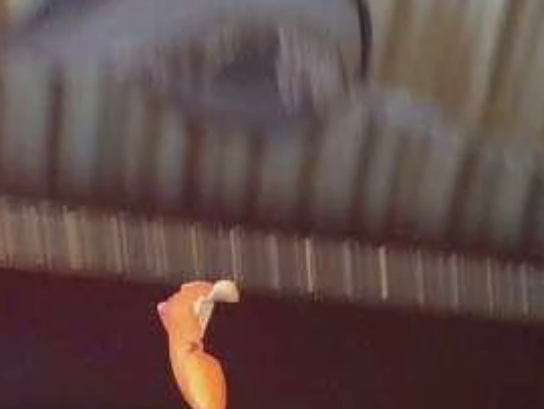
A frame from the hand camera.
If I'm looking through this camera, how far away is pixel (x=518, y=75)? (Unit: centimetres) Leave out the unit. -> 281.0
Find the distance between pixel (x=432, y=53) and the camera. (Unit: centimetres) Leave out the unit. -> 272.5
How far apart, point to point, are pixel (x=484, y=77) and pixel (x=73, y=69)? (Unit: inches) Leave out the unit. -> 58.4
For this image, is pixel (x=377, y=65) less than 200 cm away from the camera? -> no
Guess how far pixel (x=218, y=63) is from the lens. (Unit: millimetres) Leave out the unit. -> 1739
